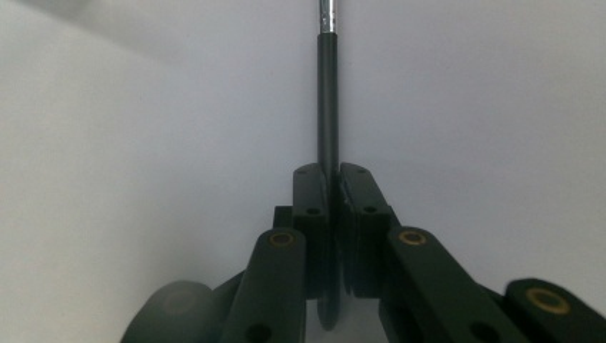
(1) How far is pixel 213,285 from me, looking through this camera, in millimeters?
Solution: Relative to the camera, pixel 213,285 sits at a depth of 110 mm.
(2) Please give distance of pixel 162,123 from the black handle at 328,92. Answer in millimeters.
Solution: The segment joining pixel 162,123 and the black handle at 328,92 has a length of 66 mm.
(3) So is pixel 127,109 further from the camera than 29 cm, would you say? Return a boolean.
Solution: false
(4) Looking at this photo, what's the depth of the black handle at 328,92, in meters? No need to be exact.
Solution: The black handle at 328,92 sits 0.11 m from the camera.
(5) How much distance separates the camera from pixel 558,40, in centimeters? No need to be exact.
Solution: Measured from the camera, pixel 558,40 is 11 cm away.
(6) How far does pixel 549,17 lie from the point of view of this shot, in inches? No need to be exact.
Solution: The z-distance from the camera to pixel 549,17 is 4 in.
